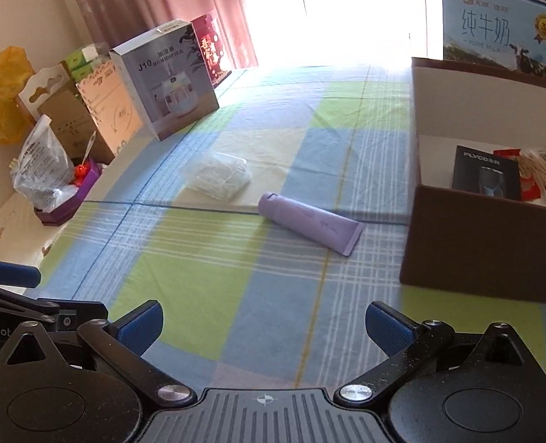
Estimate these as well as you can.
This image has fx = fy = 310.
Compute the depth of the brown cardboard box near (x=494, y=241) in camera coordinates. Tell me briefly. The depth of the brown cardboard box near (x=494, y=241) is 0.179 meters.
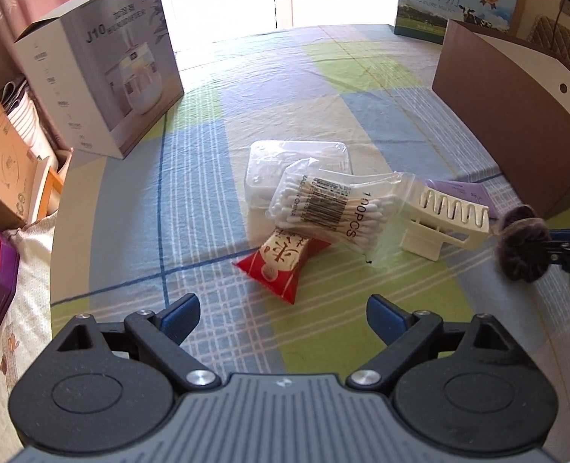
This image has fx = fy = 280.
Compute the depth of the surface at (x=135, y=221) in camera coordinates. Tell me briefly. The depth of the surface at (x=135, y=221) is 0.232 meters.
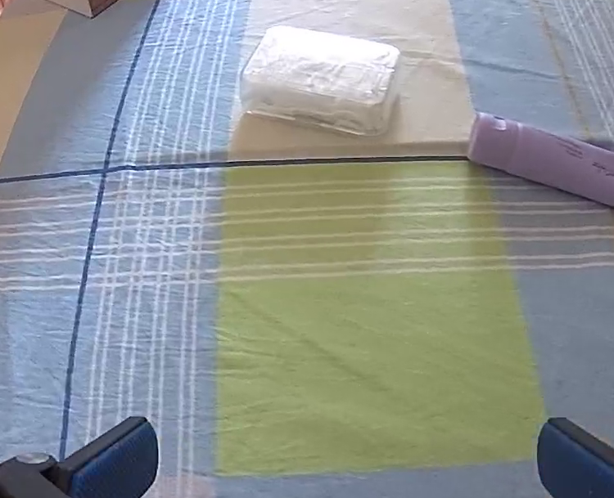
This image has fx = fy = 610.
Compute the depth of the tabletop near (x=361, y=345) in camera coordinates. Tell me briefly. The depth of the tabletop near (x=361, y=345) is 0.280 meters.
